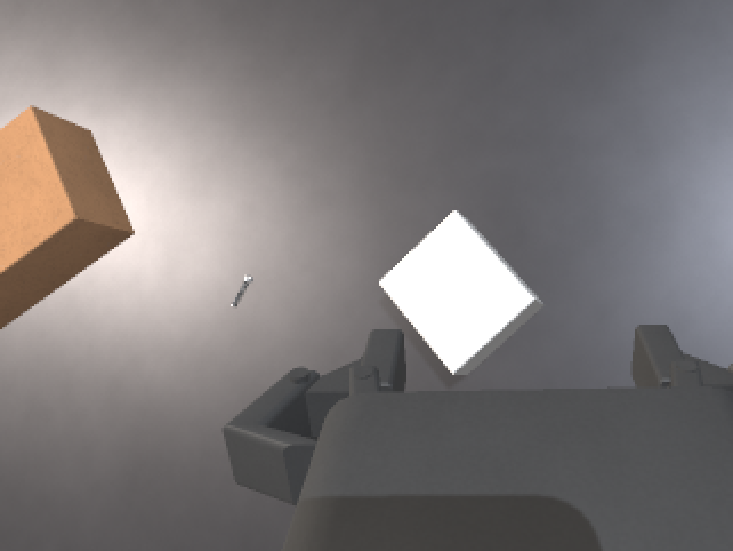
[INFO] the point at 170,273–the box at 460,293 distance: 24.3 cm
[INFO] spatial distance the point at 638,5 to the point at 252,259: 32.1 cm
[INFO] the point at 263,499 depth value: 46.2 cm
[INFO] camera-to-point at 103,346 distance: 54.0 cm
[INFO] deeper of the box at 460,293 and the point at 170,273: the point at 170,273
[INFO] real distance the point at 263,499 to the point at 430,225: 21.9 cm
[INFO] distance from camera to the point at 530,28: 42.7 cm
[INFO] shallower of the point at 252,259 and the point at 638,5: the point at 638,5
